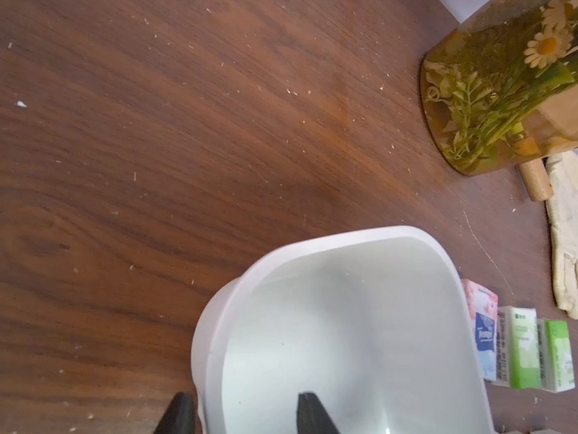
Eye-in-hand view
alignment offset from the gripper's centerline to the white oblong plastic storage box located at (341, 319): right 0.06 meters; down 0.05 meters
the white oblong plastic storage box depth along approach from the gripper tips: 0.09 meters
